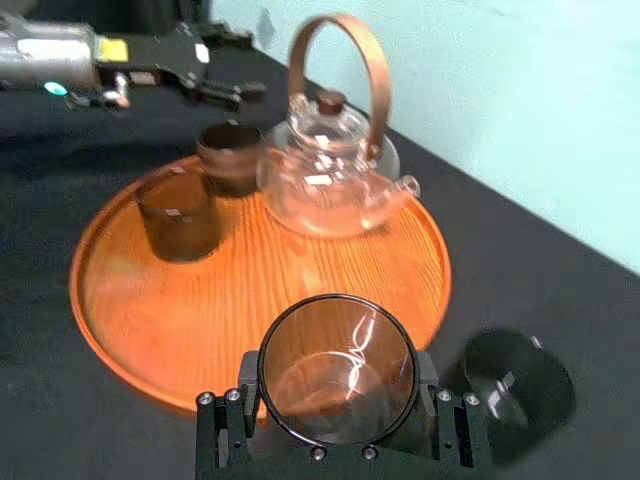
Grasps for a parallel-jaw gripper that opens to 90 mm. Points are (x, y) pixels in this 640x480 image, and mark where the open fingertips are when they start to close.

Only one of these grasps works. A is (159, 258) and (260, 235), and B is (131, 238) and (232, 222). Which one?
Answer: B

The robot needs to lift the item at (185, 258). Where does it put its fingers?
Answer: [[130, 224], [227, 205]]

